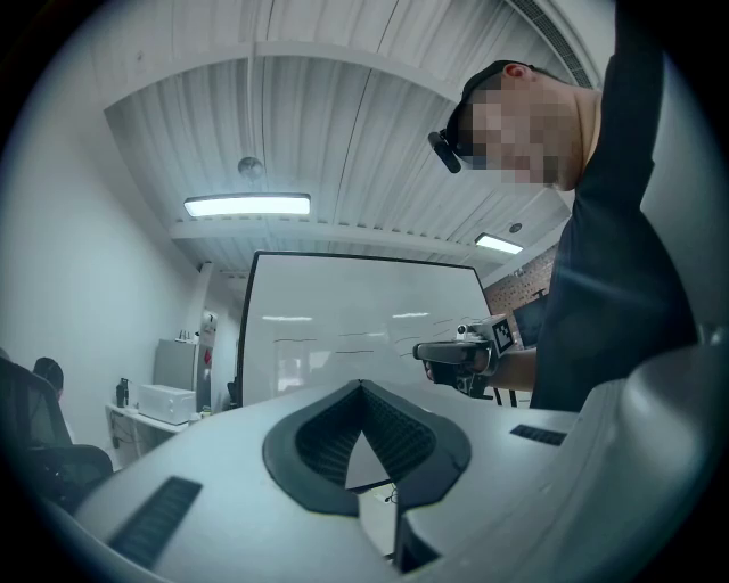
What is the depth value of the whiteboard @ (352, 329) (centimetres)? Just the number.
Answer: 61.5
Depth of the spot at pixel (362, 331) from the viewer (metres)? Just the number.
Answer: 0.621
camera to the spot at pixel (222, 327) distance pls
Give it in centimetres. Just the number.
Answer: 264.2
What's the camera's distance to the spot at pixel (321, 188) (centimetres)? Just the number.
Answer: 162.8
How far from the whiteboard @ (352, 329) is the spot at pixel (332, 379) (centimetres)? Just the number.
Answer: 18.8
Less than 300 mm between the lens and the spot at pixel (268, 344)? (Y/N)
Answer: N
